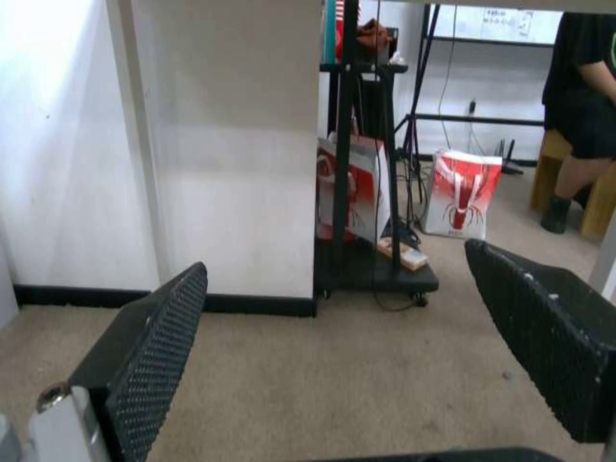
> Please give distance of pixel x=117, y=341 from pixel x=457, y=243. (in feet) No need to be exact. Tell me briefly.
About 5 feet.
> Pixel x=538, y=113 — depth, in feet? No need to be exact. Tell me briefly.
Looks like 9 feet.
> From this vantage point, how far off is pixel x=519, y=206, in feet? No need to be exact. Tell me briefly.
6 feet or so.
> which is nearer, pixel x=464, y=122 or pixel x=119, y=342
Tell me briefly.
The nearer one is pixel x=119, y=342.
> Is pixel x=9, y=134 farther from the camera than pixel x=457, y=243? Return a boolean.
False
